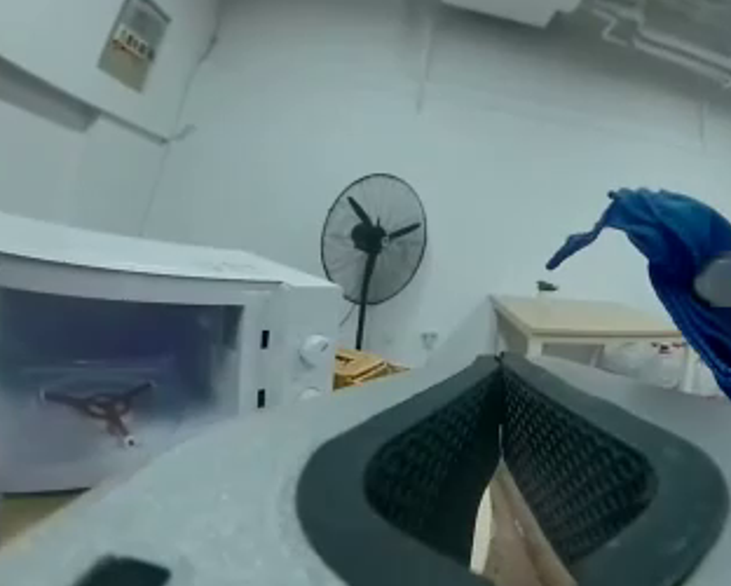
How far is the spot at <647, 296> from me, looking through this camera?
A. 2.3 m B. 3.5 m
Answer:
A
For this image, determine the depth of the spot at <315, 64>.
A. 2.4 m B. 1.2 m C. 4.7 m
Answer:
A
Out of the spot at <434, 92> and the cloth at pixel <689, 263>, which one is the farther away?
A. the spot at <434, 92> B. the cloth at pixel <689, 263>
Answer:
A
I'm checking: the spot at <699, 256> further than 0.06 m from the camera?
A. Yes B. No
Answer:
A
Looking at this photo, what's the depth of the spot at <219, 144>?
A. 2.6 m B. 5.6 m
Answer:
A
